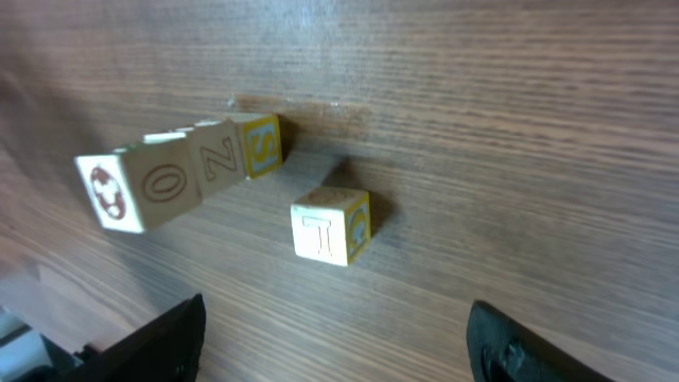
Say whether the spot at pixel (462, 210) sits closer to the lens than the spot at pixel (169, 24) does. yes
Less than 0.8 meters from the camera: is that where the spot at pixel (42, 329) is? yes
Depth estimate for the spot at pixel (328, 178), please. about 0.189 meters
I need to know if the spot at pixel (416, 64) is closer than 0.3 meters to the camera. yes
Tell me how far into the scene the spot at pixel (230, 161) sits, measured from the camera. about 0.165 meters
distance camera the spot at pixel (510, 289) about 0.163 meters
In three-dimensional space, how far apart are the spot at pixel (42, 329) and the spot at pixel (230, 161)? about 0.631 meters
